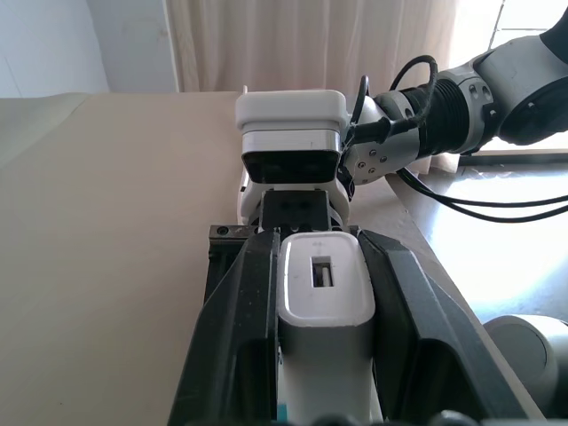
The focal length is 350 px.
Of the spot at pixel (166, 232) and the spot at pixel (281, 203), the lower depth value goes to the spot at pixel (281, 203).
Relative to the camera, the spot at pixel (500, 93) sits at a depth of 253 mm.
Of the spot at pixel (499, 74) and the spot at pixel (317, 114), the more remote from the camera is the spot at pixel (499, 74).
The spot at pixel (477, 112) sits 257 mm from the camera.
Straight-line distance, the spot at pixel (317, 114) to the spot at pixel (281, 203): 56 mm.
